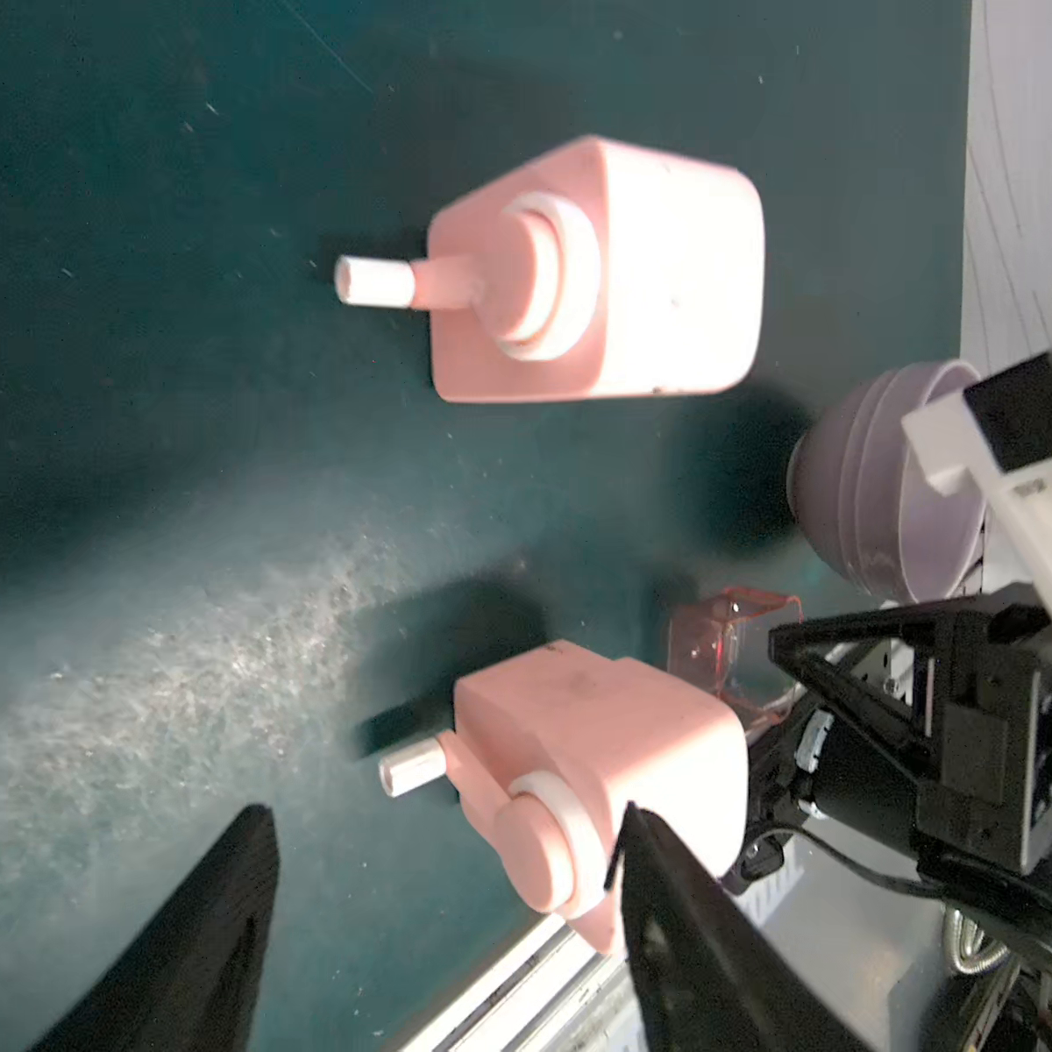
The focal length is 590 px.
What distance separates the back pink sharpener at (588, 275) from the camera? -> 4.9 inches
